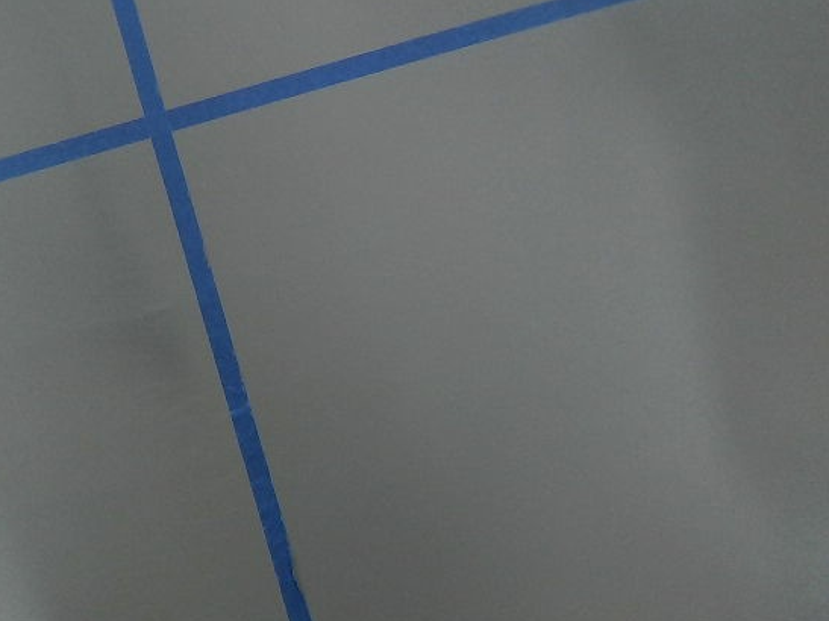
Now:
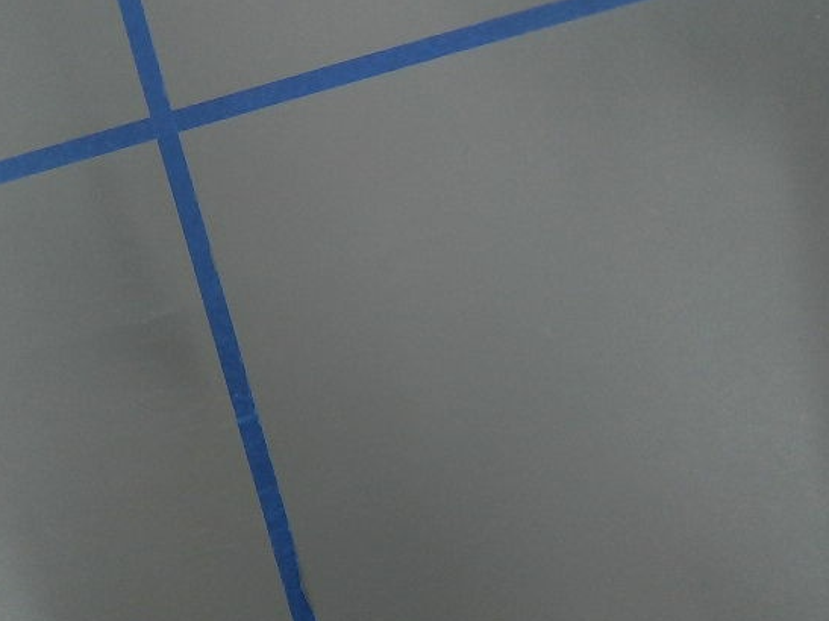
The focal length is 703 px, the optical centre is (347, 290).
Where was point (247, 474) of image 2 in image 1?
[241, 466]
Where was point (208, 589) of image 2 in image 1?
[202, 579]
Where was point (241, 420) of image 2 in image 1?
[234, 412]
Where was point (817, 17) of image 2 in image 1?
[794, 18]
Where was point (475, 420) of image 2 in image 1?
[463, 411]
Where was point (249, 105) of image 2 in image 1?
[241, 104]
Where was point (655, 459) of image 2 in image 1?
[638, 449]
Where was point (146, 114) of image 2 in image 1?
[140, 114]
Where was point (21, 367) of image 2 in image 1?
[19, 361]
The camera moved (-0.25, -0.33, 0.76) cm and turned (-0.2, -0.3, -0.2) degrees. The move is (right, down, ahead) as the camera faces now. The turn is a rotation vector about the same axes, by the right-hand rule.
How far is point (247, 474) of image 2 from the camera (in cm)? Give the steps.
Match in image 1: (241, 466)
Lens distortion: small
Corrected for the turn = (241, 466) rotated by (0.2, 0.3, 0.2) degrees = (244, 463)
Shift in y = 463 - 474 = -11 px
Pixels from centre = 463 - 290 = 173 px
Depth = (focal length * move down - pixels from centre * move ahead) / shift = (703 * (-0.33) - 173 * 0.76) / (-11) = (-231.99 - 131.48) / (-11) = -363.47 / (-11) = 33.0 cm
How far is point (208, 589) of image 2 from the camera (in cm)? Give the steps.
Match in image 1: (202, 579)
Lens distortion: small
Corrected for the turn = (202, 579) rotated by (0.2, 0.3, 0.2) degrees = (205, 575)
Shift in y = 575 - 589 = -14 px
Pixels from centre = 575 - 290 = 285 px
Depth = (focal length * move down - pixels from centre * move ahead) / shift = (703 * (-0.33) - 285 * 0.76) / (-14) = (-231.99 - 216.6) / (-14) = -448.59 / (-14) = 32.0 cm
